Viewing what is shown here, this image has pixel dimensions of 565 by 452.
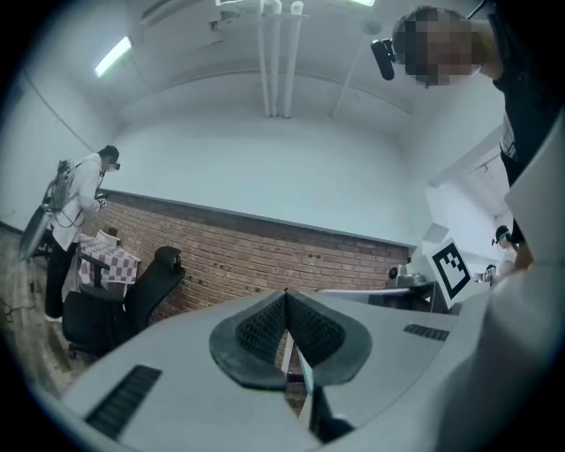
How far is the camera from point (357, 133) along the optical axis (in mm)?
1423

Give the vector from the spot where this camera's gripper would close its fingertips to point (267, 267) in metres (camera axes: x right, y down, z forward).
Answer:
(-0.143, 0.313, 0.958)

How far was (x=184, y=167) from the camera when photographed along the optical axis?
1170 millimetres

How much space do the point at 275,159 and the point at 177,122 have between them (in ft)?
5.917

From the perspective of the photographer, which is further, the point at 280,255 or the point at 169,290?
the point at 280,255

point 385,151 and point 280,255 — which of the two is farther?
point 385,151

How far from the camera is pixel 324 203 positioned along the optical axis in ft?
3.641

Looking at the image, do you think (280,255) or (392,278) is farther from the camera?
(280,255)

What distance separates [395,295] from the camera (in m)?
0.110

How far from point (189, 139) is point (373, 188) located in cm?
220.3

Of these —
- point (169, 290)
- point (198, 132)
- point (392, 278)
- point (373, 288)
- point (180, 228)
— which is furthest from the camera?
point (198, 132)

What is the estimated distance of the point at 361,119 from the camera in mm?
1449

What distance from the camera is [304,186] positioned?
3.764 ft

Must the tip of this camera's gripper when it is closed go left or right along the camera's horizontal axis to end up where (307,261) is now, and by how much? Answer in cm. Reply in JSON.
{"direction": "right", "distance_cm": 19.8}

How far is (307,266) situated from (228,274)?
2.212ft

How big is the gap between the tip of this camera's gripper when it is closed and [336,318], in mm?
52

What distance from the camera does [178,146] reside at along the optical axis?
1.259m

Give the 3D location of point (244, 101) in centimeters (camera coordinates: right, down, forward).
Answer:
(-58.3, -181.5, 152.6)

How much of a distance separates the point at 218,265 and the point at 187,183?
0.852m

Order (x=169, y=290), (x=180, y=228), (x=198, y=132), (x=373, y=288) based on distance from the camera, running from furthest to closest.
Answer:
(x=198, y=132)
(x=180, y=228)
(x=373, y=288)
(x=169, y=290)

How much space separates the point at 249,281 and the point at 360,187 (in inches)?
52.61

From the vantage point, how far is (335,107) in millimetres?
1355

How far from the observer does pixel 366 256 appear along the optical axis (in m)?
1.124

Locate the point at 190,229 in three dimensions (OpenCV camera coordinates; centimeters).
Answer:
(-89.4, 5.1, 112.8)

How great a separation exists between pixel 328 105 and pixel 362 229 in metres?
1.682

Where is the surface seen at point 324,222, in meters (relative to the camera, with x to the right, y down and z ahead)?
(0.335, -0.007, 1.060)

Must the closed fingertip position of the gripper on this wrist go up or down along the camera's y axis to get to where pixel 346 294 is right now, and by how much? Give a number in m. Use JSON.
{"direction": "down", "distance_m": 0.025}
